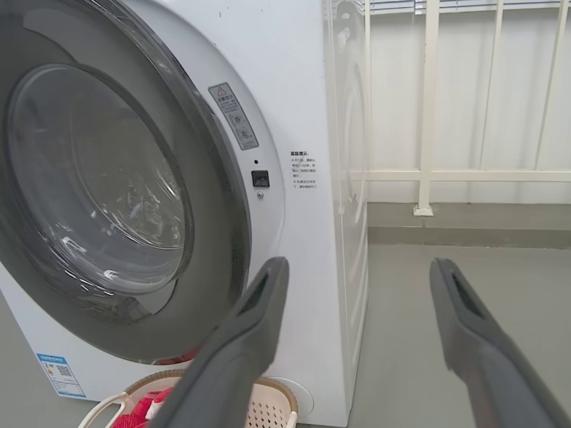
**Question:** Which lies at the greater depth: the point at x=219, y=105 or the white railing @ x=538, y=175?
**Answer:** The white railing @ x=538, y=175

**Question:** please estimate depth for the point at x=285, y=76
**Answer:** 0.412 meters

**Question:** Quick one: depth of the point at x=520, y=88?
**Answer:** 1.180 meters

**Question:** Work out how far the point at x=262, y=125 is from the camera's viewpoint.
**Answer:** 0.456 meters

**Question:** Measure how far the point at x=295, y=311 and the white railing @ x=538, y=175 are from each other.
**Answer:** 1.168 meters

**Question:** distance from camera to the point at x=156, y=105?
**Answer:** 0.421 meters

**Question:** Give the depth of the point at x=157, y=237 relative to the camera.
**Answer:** 0.592 meters

